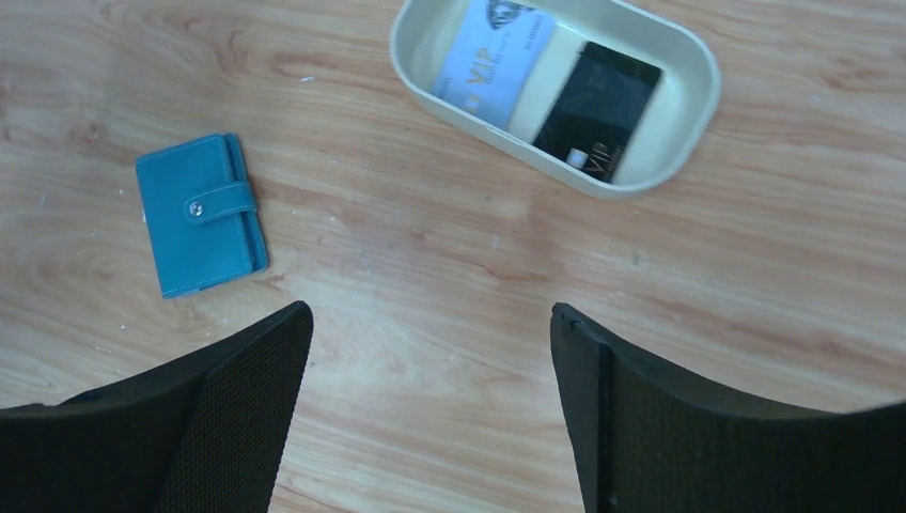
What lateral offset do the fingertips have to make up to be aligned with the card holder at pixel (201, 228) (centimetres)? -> left by 16.7
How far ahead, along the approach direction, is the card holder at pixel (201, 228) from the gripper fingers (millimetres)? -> 138
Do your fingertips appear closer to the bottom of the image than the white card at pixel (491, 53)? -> yes
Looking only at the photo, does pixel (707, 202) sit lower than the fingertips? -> no
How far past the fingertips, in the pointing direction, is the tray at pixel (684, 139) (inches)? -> 5.7
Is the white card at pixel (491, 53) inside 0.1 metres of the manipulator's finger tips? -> no
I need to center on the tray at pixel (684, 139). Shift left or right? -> right
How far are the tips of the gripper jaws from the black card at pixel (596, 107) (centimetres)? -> 21.2
